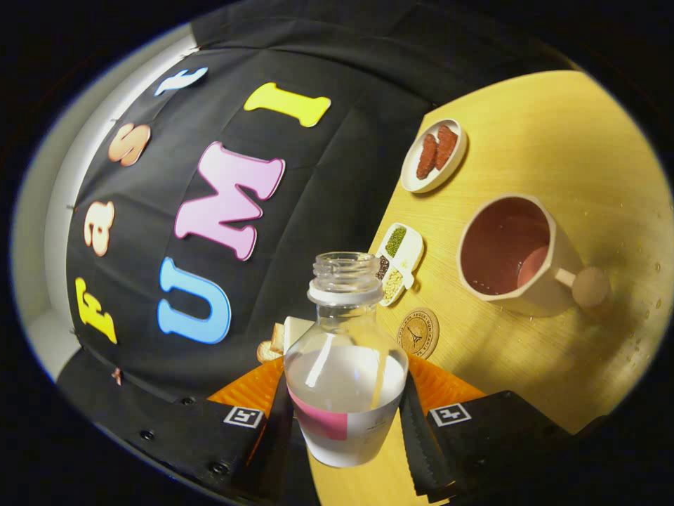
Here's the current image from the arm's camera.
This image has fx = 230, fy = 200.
How distant is the small white plate @ (434,155) from the cream cup @ (519,256)? A rough figure will do. Spell it out.

thirty-eight centimetres

How distant is the spot at pixel (182,273) from the round cork coaster @ (418,332)? A rough figure will do. Spell it out.

seventy-one centimetres

How distant is the spot at pixel (314,375) from the spot at pixel (494,312)? A rough figure will do. Spell it out.

twenty centimetres

How distant is the spot at pixel (399,374) from the spot at pixel (509,197)? A rough figure will do. Spell it out.

fifteen centimetres

How distant is the spot at pixel (450,258) from the spot at pixel (302,367)? A rough figure will do. Spell it out.

twenty-nine centimetres

What's the camera's distance to the small white plate @ (434,155)? A rough figure will do. Spell it out.

forty-four centimetres

depth of the cream cup @ (519,256)
A rough figure will do. Spell it out.

sixteen centimetres

Guess how far the round cork coaster @ (418,332) is from the lens. A rough figure will do. Spell it out.

thirty centimetres

